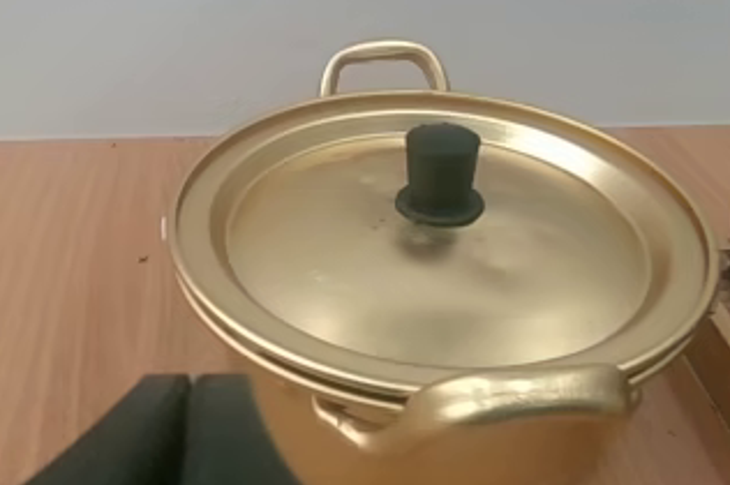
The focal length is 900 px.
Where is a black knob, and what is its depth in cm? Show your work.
Pixel: (440, 174)
Edge pixels: (440, 123), (440, 227)
Span in pixels = 227 - 123 = 104 px
True span ≈ 3.3 cm
Depth = focal length · true span / span in pixels = 900 · 3.3 / 104 = 28.6 cm
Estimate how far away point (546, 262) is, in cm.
26.9
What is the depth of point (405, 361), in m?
0.239
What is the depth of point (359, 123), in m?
0.348
